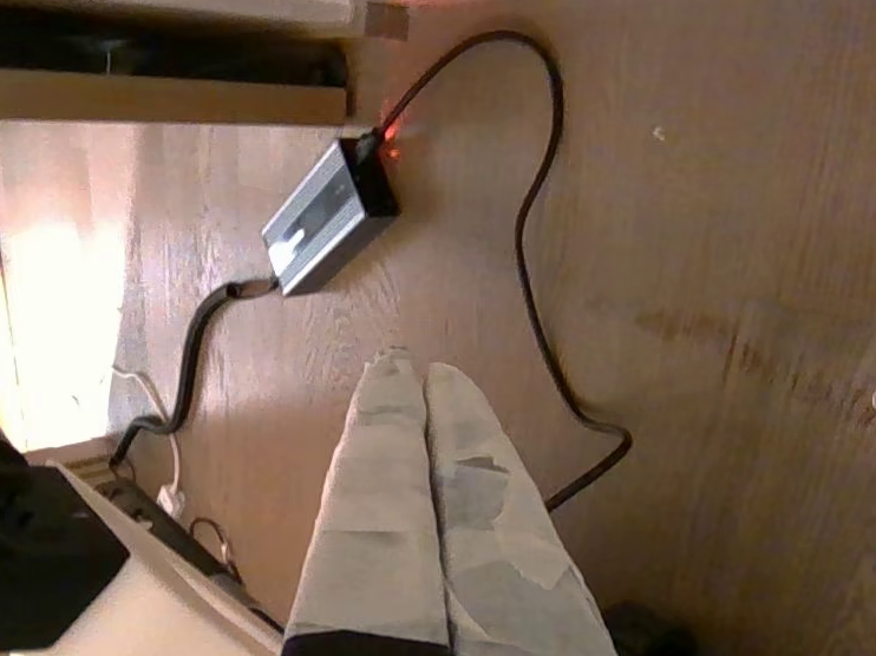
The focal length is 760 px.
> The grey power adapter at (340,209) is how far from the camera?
87.5 cm
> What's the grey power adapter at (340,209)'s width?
11.4 cm
